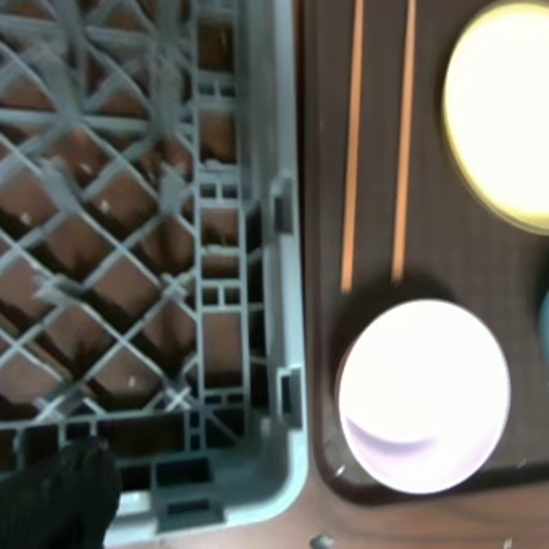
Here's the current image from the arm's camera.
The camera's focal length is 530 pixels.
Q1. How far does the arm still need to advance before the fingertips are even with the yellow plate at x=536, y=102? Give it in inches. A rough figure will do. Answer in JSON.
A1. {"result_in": 15}

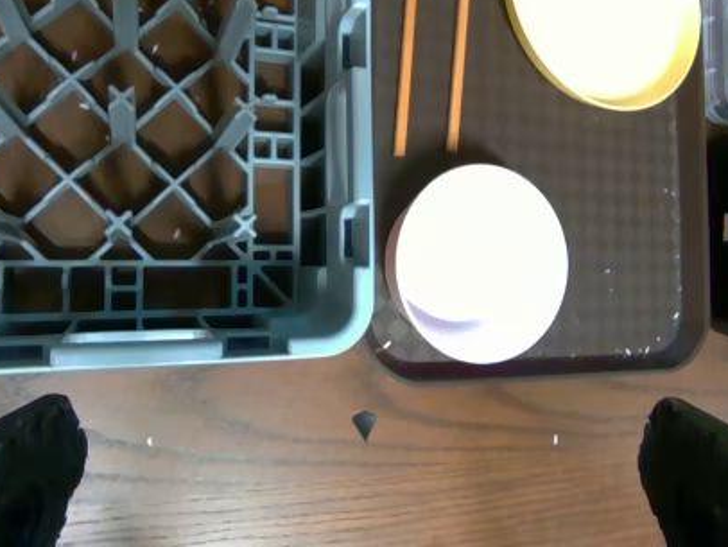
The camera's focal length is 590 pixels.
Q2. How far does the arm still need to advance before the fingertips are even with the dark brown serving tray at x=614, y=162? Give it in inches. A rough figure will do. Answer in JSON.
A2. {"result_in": 14}

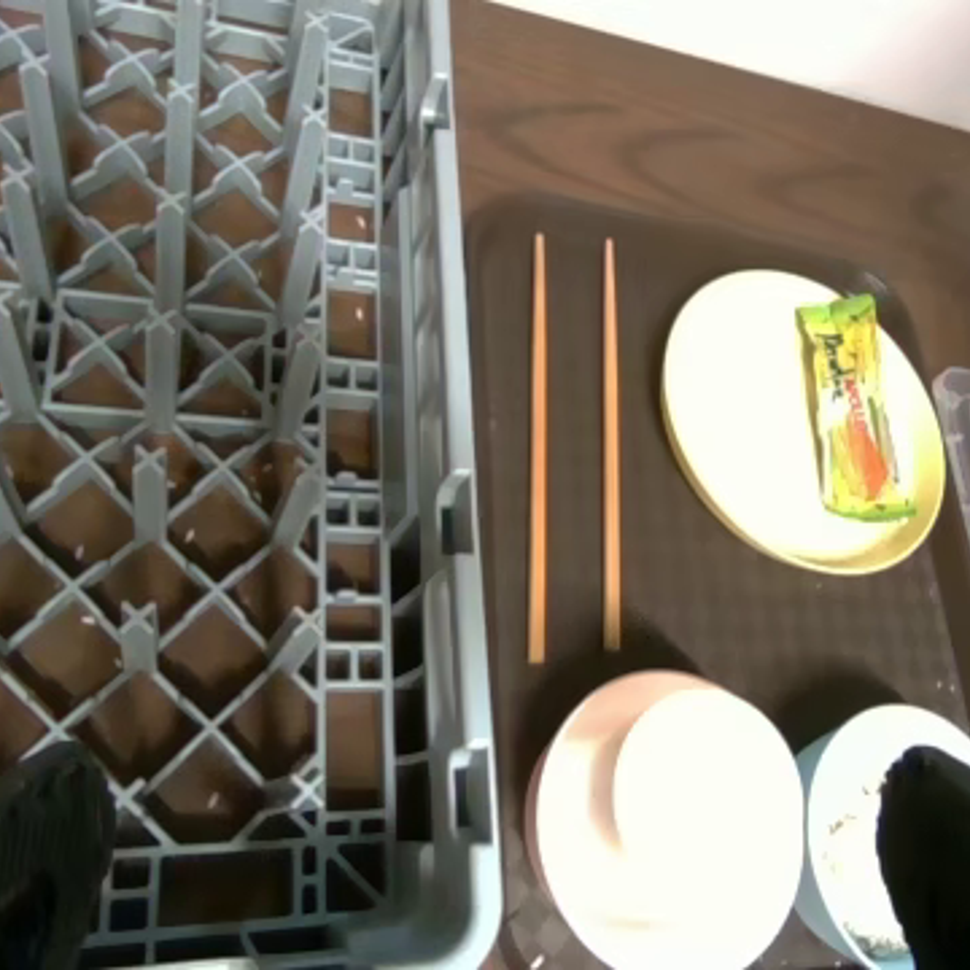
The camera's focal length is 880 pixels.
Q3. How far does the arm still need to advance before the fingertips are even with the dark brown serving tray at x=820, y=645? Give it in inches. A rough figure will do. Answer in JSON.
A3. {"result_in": 12}

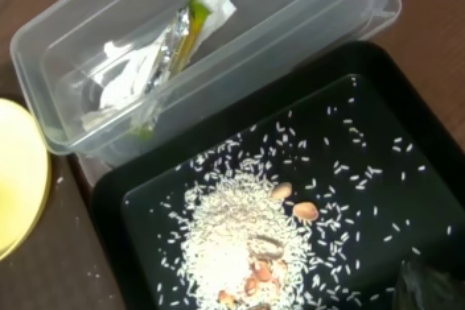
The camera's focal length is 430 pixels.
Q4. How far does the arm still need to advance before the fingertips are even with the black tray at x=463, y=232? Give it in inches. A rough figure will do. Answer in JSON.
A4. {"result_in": 7}

